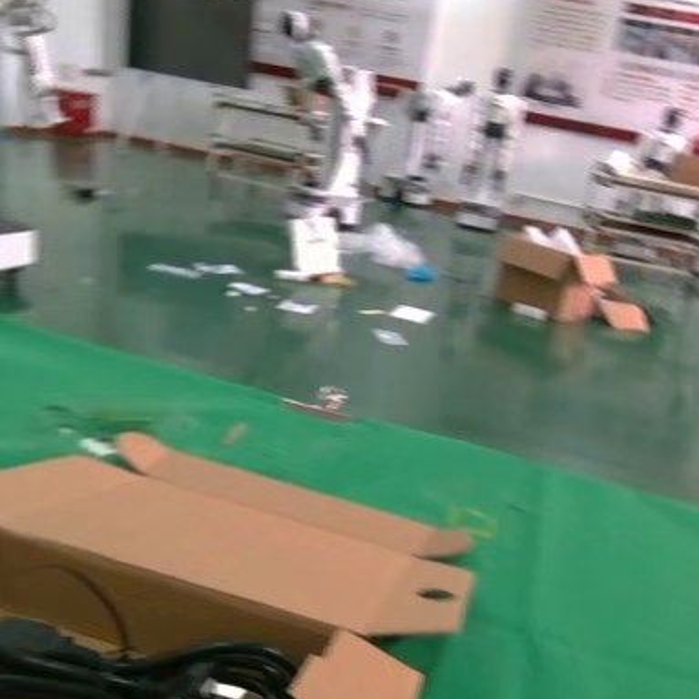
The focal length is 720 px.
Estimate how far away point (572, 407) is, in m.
3.232
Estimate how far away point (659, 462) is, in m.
2.892
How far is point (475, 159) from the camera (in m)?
5.704
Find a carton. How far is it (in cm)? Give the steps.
Location: (541, 276)
Edges: (500, 269), (596, 291)
Apparent size = √((596 - 500)² + (291 - 269)²) = 98 px
True size ≈ 59.1 cm
Distance = focal length × true size / apparent size = 720 × 59.1 / 98 = 434.2 cm
